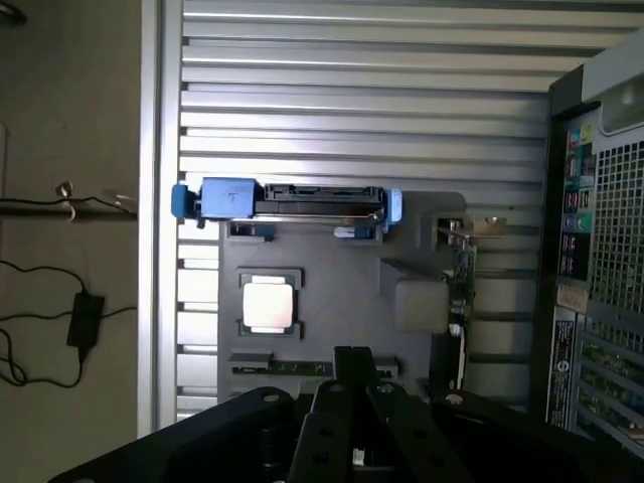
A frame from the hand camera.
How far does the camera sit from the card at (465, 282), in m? ~0.28 meters
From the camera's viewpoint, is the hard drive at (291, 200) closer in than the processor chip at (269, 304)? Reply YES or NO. YES
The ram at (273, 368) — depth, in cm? ~35 centimeters
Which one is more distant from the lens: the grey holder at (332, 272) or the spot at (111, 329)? The spot at (111, 329)
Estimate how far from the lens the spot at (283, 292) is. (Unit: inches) ~13 inches
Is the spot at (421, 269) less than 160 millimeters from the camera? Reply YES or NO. NO
